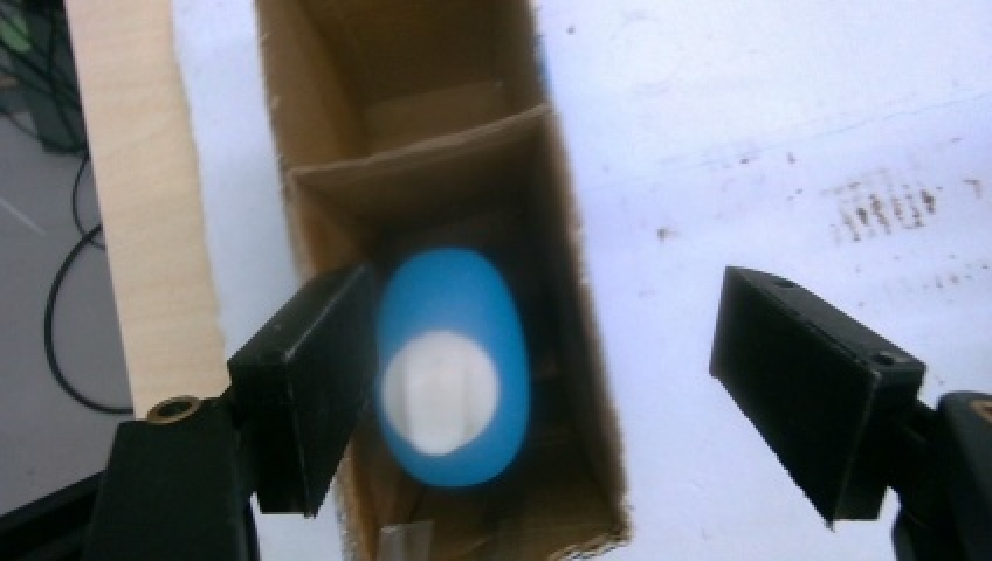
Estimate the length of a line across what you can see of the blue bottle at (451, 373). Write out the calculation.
Real span ≈ 7.9 cm
Edge pixels: (451, 248), (451, 485)
Apparent span = 485 - 248 = 237 px
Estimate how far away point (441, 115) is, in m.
0.347
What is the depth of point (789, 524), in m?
0.323
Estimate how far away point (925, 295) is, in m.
0.333
